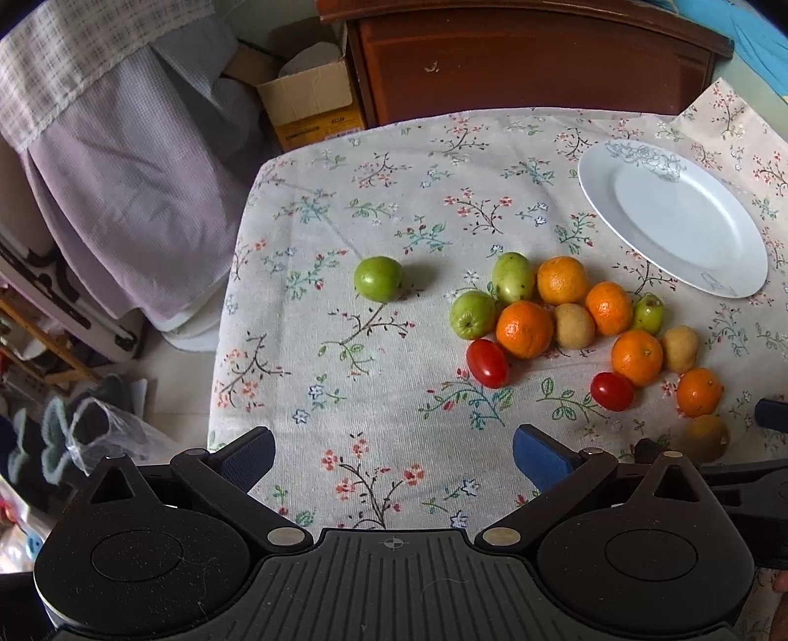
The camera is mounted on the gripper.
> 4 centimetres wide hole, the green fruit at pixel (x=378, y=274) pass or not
yes
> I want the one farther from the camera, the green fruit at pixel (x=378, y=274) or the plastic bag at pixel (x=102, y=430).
the plastic bag
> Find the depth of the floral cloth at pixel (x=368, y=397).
approx. 20.4 centimetres
